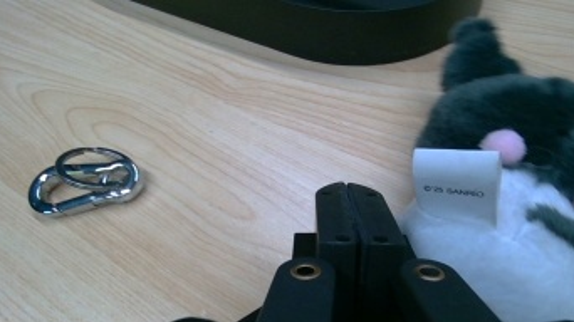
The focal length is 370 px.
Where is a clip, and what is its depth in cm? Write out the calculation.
Pixel: (111, 180)
Endpoints: (28, 192), (136, 166)
Size in the image = √((136 − 28)² + (192 − 166)²) = 111 px
Actual size ≈ 4.7 cm
Depth = focal length × actual size / size in the image = 370 × 4.7 / 111 = 15.7 cm
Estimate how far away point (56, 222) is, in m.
0.153
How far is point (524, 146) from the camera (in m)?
0.111
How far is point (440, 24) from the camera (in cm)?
18.5
